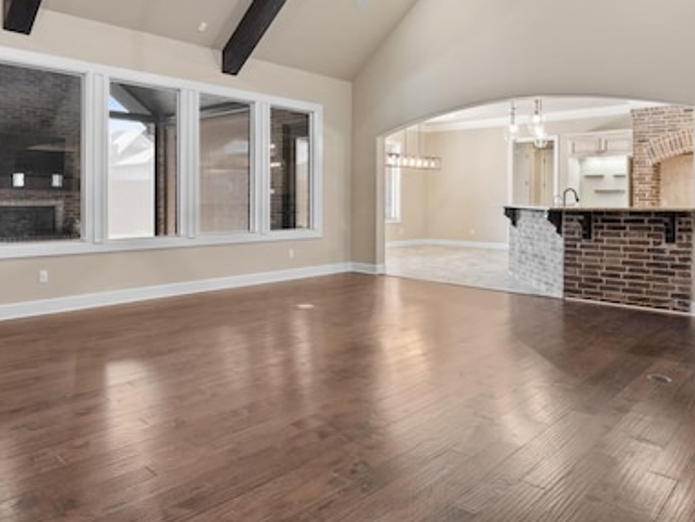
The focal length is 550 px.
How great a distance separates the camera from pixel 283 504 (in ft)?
7.28

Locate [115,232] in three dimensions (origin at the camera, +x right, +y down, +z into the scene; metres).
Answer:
(-2.67, -0.35, 6.57)

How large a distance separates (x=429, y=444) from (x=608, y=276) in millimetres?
4211

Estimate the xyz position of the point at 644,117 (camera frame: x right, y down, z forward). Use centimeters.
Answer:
(481, -232, 832)

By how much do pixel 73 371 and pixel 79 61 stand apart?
141 inches

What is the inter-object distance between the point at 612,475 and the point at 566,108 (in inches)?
357

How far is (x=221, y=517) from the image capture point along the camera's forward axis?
7.06 feet

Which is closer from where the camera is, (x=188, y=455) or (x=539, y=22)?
(x=188, y=455)

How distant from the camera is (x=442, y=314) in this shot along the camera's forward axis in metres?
5.56

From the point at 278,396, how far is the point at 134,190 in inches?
171

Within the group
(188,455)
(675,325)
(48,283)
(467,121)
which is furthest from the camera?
(467,121)

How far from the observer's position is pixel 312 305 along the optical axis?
6.13 m

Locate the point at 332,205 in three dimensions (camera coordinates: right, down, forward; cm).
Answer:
(-20, -90, 861)

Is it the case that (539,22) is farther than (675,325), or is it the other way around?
(539,22)

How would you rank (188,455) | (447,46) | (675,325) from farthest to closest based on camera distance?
(447,46) > (675,325) > (188,455)

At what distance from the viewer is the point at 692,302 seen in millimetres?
5353

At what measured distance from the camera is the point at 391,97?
26.5 feet

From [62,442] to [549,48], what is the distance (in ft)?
19.7

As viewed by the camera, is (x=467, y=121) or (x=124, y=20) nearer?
(x=124, y=20)

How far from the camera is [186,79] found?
22.3 feet

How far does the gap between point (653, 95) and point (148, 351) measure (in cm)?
538

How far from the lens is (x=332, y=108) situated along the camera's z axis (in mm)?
8458

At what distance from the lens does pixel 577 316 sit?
5.38 meters
